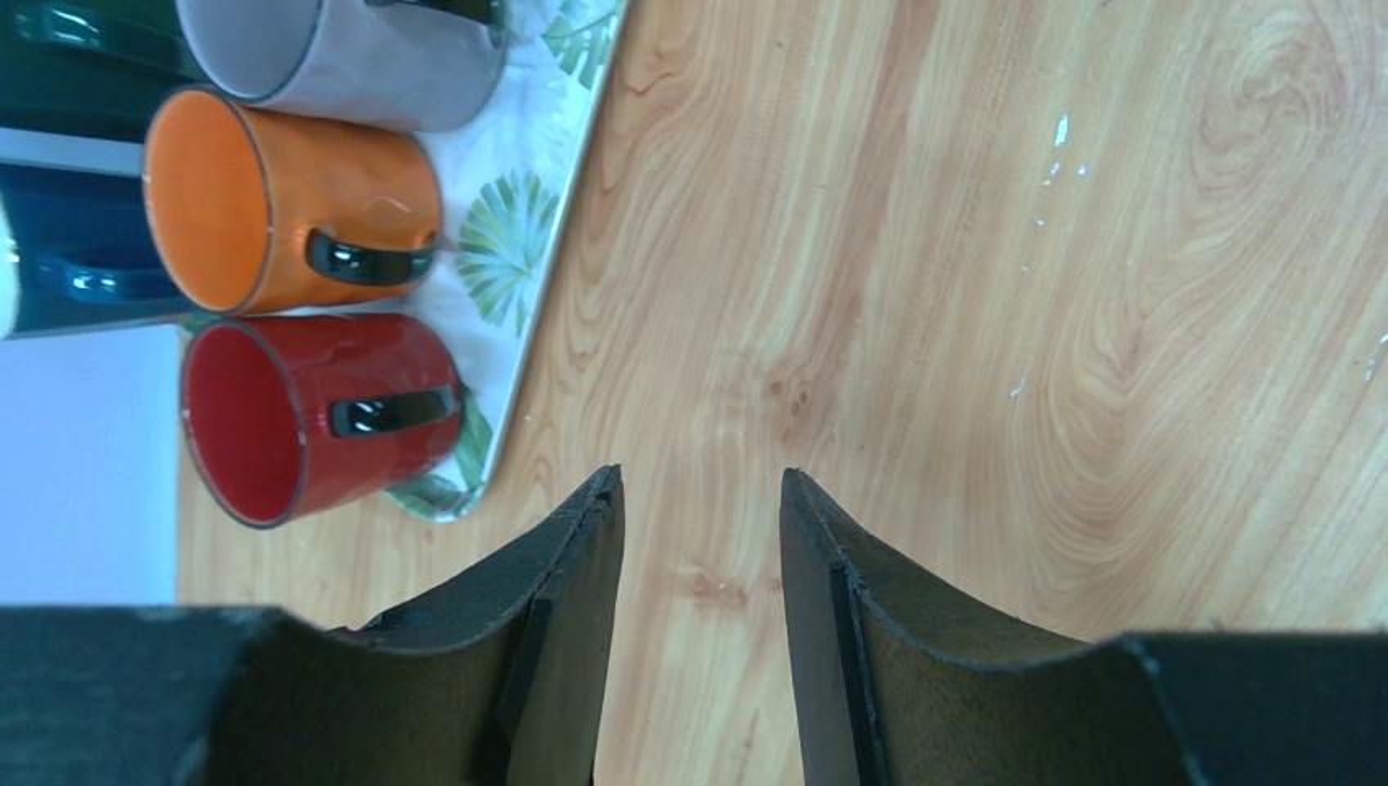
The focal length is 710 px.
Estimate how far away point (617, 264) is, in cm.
29.6
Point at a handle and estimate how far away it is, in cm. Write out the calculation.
Pixel: (392, 413)
Edges: (329, 422), (459, 404)
Size in the image = √((459 - 329)² + (422 - 404)²) = 131 px
True size ≈ 5.1 cm
Depth = focal length × true size / size in the image = 710 × 5.1 / 131 = 27.6 cm
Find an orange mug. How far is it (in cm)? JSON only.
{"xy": [292, 200], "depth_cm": 25.8}
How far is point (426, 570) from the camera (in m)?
0.385
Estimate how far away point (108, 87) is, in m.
0.312
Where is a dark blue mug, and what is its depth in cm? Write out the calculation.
Pixel: (84, 279)
Edges: (96, 174), (96, 326)
Size in the image = 326 - 174 = 152 px
True size ≈ 7.2 cm
Depth = focal length × true size / size in the image = 710 × 7.2 / 152 = 33.6 cm
